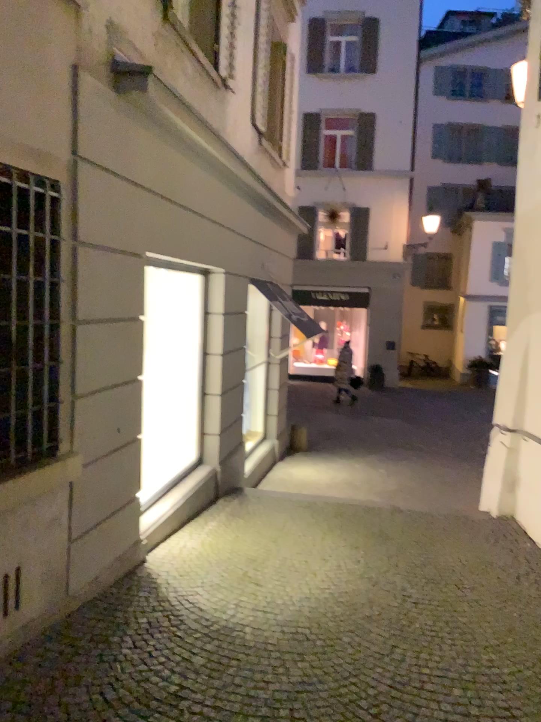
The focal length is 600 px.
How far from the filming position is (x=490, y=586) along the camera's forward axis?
414cm

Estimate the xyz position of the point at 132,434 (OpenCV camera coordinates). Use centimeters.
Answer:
(-87, 52, 383)

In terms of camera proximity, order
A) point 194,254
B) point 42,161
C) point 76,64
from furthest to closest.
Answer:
point 194,254, point 76,64, point 42,161

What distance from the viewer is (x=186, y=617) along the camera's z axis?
11.1ft

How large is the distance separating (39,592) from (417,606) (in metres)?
2.25

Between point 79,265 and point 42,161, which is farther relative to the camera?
point 79,265

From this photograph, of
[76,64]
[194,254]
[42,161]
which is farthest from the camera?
[194,254]

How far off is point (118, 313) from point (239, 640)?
1944 millimetres

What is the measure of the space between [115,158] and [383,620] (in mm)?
3093

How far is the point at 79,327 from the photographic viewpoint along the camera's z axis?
311 centimetres

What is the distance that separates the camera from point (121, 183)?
345 cm

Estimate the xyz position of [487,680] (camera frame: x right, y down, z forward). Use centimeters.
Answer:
(108, 162, 297)

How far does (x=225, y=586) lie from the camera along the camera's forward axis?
152 inches

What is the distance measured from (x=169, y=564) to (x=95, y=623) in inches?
37.2

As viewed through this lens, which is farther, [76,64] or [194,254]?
[194,254]

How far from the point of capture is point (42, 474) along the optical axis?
9.44ft

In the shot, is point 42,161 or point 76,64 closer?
point 42,161

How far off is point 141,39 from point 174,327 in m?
1.99

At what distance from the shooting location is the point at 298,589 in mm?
3916

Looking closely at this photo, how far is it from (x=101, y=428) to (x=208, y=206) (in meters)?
2.28

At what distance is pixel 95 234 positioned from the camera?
3.20 meters

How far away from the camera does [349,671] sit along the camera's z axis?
9.78 ft

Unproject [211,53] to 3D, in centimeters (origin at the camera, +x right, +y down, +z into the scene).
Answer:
(-47, -242, 485)
